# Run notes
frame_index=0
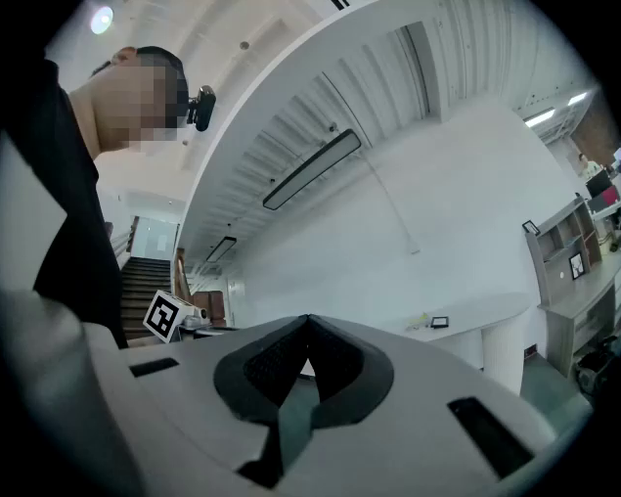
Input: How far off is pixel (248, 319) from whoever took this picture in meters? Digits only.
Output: 2.76
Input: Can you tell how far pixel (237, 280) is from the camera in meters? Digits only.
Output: 3.24
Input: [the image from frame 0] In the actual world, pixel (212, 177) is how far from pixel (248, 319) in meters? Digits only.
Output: 2.68
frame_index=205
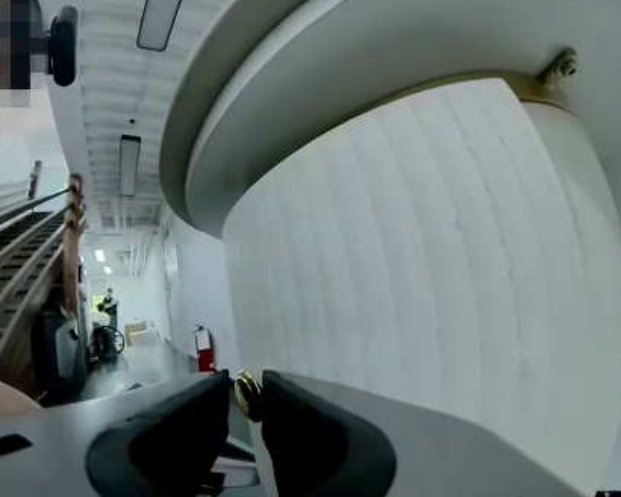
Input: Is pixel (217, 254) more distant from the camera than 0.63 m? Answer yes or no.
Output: Yes
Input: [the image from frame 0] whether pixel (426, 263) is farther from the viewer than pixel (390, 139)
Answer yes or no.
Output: No
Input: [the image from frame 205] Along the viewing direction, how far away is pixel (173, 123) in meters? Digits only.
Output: 0.11
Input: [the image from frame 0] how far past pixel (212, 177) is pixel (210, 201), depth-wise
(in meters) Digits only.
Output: 0.28
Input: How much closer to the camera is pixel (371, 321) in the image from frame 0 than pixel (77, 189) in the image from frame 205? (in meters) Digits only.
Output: 0.44
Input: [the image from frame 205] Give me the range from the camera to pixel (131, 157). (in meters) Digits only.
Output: 1.86
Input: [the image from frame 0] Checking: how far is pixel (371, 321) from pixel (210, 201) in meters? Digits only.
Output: 2.19
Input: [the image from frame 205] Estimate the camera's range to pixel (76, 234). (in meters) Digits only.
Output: 1.74
